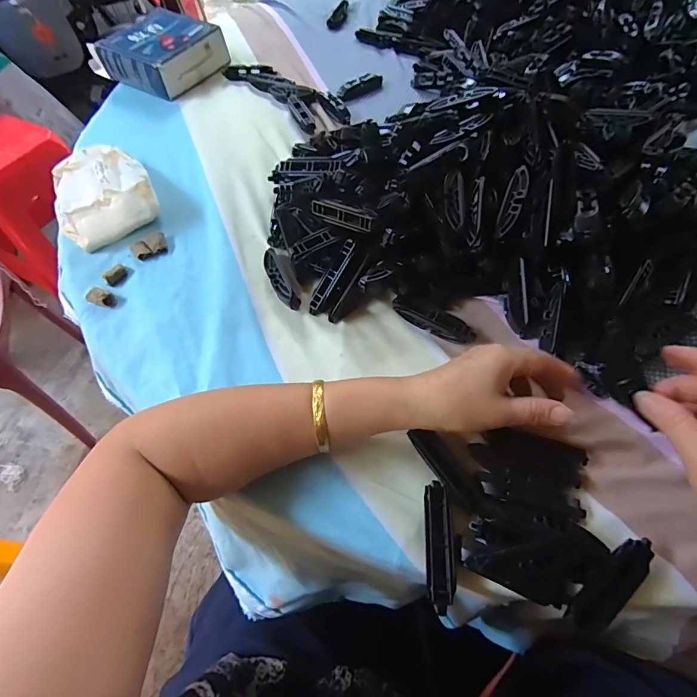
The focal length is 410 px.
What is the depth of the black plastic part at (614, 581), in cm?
26.9
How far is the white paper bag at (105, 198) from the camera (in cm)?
48.2
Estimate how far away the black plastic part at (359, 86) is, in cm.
61.1
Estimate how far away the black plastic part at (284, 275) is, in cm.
41.5
